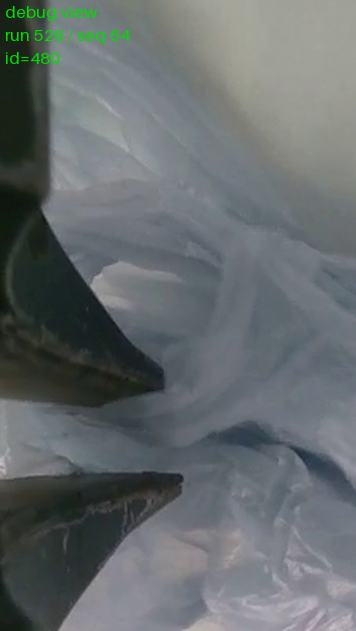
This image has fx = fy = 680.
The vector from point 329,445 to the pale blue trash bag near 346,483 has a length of 0.014 m.
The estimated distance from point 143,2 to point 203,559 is 0.150 m.
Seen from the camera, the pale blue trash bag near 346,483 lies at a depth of 0.169 m.
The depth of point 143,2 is 0.200 m.
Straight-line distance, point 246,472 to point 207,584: 0.037 m.
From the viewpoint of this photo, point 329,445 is 0.163 m away.
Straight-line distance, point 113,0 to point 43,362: 0.153 m.
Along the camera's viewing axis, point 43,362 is 0.079 m out.
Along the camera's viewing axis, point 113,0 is 0.204 m out.
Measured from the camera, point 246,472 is 0.166 m away.
